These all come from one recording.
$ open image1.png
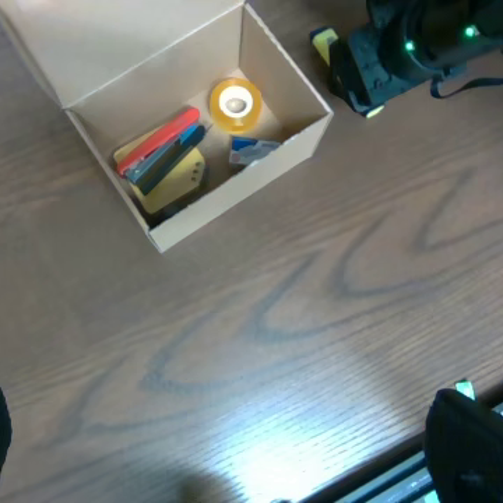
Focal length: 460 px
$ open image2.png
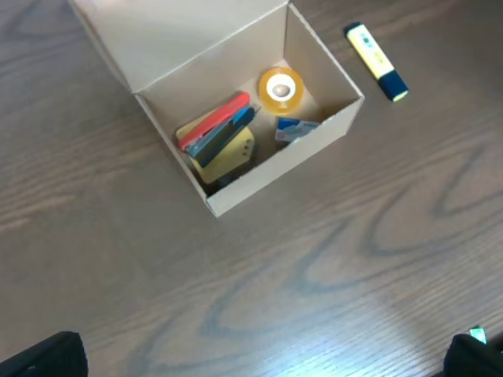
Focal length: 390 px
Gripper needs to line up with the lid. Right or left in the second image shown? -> left
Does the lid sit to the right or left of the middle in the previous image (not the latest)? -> left
